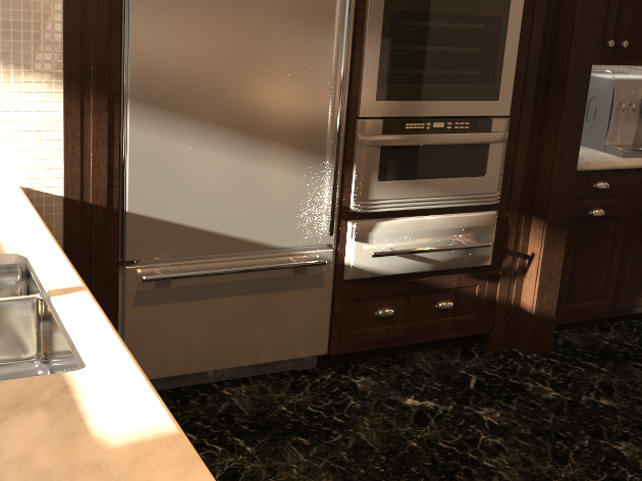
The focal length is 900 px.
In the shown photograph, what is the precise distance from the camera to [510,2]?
3766 mm

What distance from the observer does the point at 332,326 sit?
12.7 feet

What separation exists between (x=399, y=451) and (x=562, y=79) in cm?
177

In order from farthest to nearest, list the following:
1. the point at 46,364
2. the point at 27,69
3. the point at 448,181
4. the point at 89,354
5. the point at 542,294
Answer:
1. the point at 542,294
2. the point at 448,181
3. the point at 27,69
4. the point at 46,364
5. the point at 89,354

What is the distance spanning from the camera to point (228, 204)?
3.47 metres

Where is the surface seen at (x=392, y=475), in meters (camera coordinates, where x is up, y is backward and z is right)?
(-0.83, -3.20, 0.25)

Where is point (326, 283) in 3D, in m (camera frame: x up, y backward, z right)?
(-0.18, -3.78, 0.02)

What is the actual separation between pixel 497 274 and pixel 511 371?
17.6 inches

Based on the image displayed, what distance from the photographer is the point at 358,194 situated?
369 cm

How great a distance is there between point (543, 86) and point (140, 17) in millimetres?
1845

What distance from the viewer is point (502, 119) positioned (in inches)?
154

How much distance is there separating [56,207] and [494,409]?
1.92 meters

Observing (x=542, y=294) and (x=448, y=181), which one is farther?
(x=542, y=294)

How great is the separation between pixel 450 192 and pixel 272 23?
43.8 inches

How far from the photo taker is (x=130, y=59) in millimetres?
3132

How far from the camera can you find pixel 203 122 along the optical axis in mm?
3320

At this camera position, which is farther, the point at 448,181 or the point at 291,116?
the point at 448,181

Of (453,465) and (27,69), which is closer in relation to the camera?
(27,69)

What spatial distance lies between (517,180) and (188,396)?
5.70 ft

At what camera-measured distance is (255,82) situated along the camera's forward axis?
336 cm

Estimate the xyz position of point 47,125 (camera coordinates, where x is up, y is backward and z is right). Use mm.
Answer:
(393, -3075, -936)

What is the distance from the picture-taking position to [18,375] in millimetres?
2224

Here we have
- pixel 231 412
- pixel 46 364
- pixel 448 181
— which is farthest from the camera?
pixel 448 181
